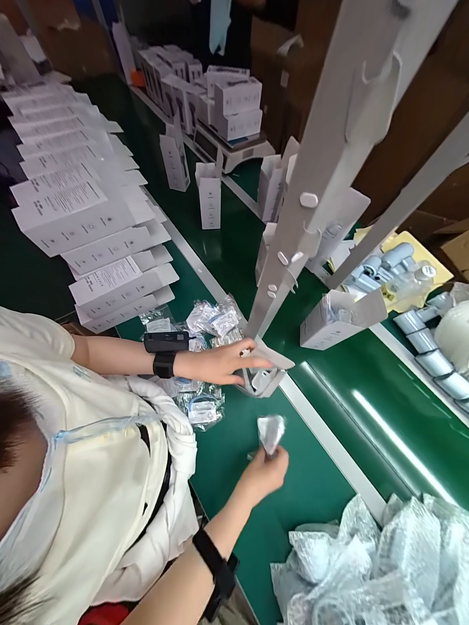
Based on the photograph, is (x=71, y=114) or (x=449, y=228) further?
(x=449, y=228)

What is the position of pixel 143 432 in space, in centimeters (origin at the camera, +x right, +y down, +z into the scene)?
(-14.8, 19.6, 32.5)

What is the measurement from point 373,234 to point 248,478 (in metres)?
0.580

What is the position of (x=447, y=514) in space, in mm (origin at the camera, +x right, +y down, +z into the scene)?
(448, 424, 420)

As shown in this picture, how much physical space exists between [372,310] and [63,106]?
3.118 feet

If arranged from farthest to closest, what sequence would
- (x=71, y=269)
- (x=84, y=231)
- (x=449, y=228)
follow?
(x=449, y=228)
(x=71, y=269)
(x=84, y=231)

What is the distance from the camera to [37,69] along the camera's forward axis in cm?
109.7

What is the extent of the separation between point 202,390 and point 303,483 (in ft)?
1.032

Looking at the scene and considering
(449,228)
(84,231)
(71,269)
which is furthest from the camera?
(449,228)

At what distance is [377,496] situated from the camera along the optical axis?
1.494 ft

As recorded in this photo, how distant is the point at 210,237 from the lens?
92.4cm

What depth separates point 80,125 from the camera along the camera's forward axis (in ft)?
1.697

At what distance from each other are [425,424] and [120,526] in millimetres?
1248

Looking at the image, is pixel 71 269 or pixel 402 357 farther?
pixel 402 357

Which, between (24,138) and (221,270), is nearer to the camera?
(24,138)

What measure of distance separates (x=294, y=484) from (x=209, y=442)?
22.6 centimetres

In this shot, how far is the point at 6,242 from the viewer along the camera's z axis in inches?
61.30

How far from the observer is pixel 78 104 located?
1.823 feet

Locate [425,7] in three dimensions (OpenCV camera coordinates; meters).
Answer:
(0.083, -0.133, 0.087)

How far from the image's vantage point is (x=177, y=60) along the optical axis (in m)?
1.043

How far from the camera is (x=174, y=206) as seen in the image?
0.886 metres

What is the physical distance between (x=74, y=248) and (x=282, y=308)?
745mm

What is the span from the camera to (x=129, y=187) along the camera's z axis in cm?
51.7
